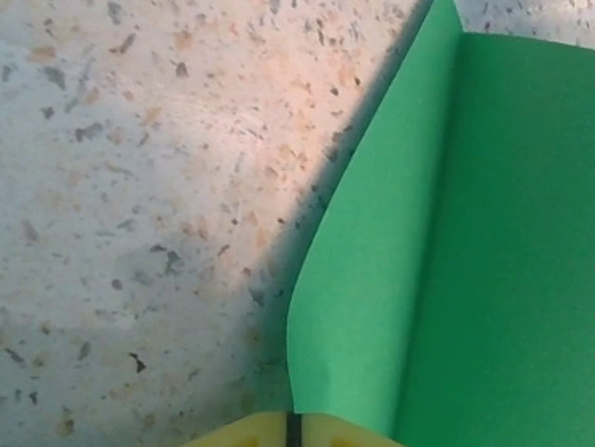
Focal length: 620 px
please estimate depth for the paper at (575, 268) 0.105 metres
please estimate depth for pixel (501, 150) 0.116 metres
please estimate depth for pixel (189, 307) 0.095 metres
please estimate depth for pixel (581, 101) 0.106 metres
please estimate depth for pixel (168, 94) 0.092 metres
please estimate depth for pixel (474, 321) 0.116 metres
